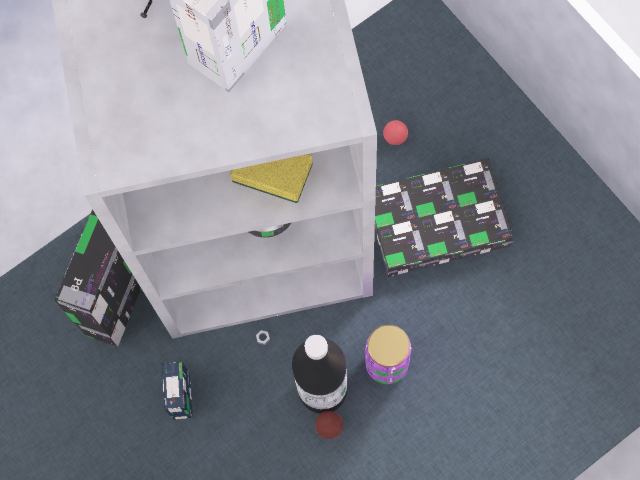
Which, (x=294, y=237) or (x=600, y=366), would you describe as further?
(x=600, y=366)

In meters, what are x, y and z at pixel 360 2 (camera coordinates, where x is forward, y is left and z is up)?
(3.066, -0.097, 0.567)

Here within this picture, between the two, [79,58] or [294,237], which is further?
[294,237]

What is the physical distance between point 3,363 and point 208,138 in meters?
0.785

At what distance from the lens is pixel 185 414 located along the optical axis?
1947 mm

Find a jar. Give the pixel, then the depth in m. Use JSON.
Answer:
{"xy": [388, 354], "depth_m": 1.866}

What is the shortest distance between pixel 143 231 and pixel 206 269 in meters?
0.225

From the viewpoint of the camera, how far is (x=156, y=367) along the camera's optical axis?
6.573 ft

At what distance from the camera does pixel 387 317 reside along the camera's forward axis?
2016 millimetres

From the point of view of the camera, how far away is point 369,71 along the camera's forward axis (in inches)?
84.42

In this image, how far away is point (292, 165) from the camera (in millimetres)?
1585

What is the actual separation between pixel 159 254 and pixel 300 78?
1.616 ft

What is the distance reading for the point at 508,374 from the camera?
198.2 cm

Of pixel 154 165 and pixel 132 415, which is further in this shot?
pixel 132 415

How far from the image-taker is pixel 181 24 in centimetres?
132.1

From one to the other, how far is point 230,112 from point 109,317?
612 millimetres

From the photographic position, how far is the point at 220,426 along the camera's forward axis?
1.972 metres

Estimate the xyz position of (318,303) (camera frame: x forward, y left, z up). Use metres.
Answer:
(2.010, 0.002, -0.099)
